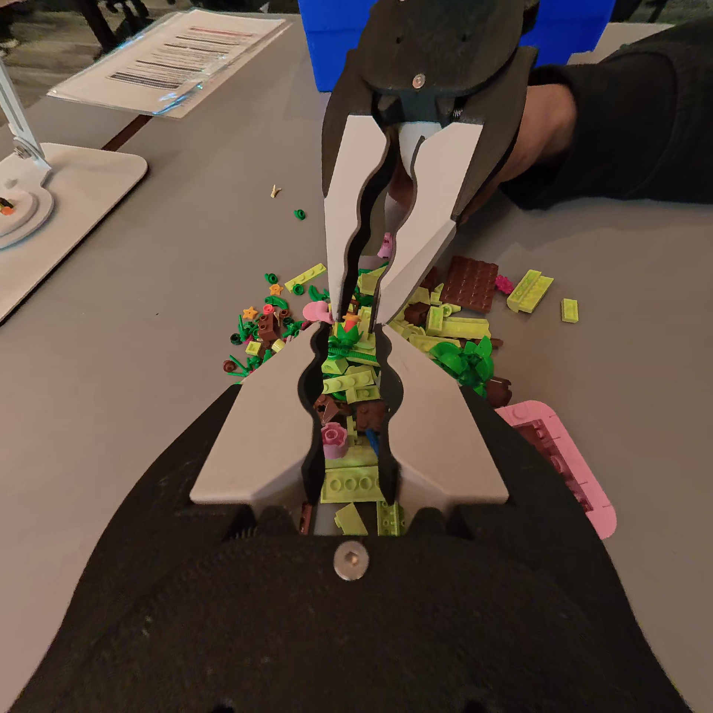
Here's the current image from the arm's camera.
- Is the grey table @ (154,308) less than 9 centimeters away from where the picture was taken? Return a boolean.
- False
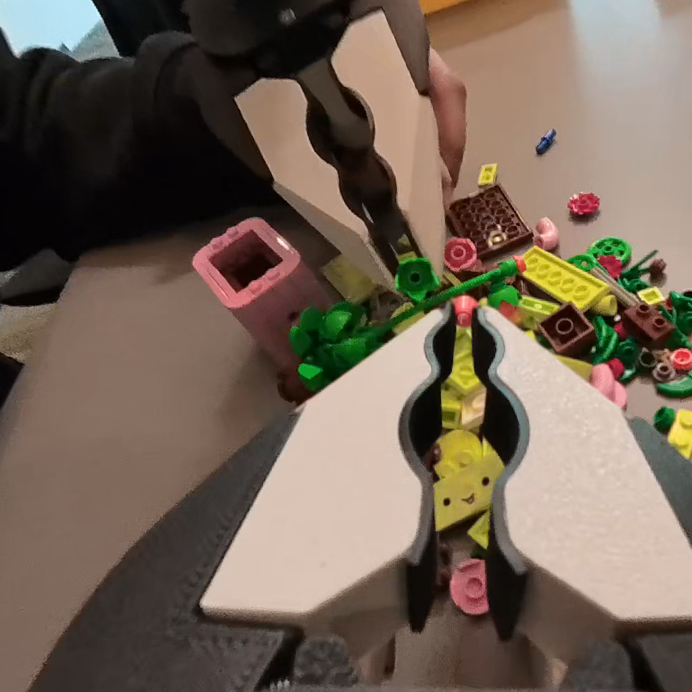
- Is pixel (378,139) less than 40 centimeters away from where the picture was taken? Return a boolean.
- True
